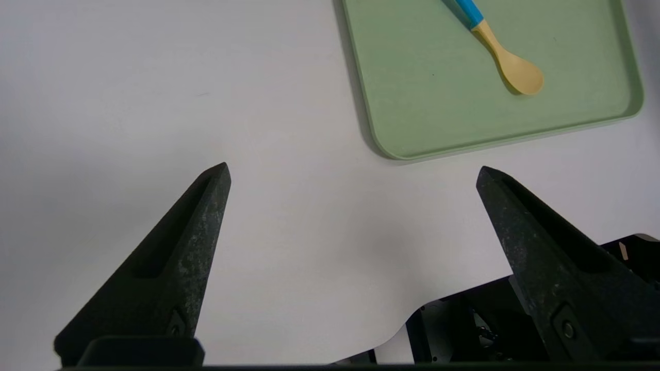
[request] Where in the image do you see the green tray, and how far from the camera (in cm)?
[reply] (438,118), 34.9 cm
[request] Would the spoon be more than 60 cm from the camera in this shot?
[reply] Nope.
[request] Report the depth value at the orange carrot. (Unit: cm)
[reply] I don't see the orange carrot anywhere in the frame.
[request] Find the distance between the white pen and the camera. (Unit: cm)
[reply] I can't tell, because I don't see any white pen.
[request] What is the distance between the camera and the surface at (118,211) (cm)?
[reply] Its depth is about 26.9 cm.
